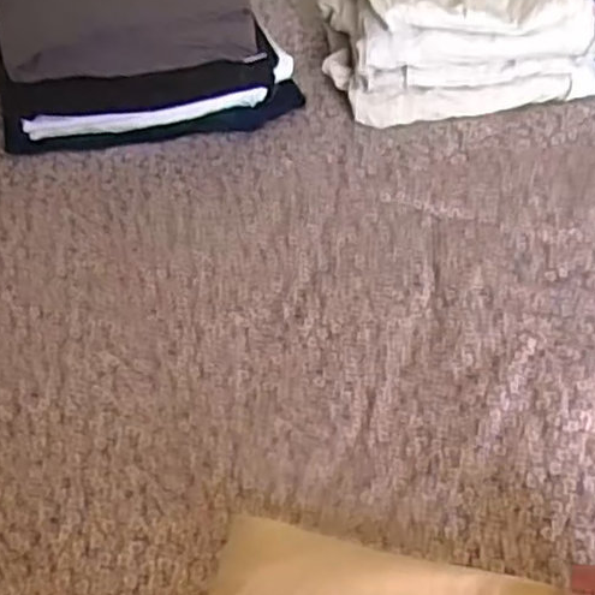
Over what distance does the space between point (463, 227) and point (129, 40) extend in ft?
1.208

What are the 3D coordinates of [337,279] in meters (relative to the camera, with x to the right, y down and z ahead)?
(0.035, -0.016, 0.720)

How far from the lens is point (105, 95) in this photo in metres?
0.812

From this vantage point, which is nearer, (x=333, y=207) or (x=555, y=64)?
(x=333, y=207)

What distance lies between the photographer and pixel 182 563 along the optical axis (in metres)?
0.541

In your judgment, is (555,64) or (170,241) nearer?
(170,241)

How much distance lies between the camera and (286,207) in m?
0.779

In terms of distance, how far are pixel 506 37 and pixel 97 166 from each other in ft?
1.420

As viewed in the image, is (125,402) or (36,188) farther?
(36,188)

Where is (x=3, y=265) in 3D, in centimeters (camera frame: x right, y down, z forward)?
(-26.3, -2.9, 71.1)

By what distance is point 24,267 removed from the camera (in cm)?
71.1

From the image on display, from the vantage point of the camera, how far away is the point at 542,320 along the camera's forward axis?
0.689m

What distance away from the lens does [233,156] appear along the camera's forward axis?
83.2 centimetres

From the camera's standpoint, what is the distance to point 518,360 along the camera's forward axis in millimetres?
659

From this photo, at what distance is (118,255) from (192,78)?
0.218 meters

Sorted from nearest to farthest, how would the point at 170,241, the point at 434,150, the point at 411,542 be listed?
the point at 411,542 < the point at 170,241 < the point at 434,150

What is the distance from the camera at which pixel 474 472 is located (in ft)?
1.926

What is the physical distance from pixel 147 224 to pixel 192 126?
16.1 centimetres

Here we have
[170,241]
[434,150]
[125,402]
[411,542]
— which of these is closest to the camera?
[411,542]

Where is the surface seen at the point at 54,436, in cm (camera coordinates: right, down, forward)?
(-18.5, 10.6, 60.0)

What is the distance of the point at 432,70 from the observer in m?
0.860

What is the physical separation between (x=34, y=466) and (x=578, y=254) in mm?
508

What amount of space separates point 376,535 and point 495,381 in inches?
6.53
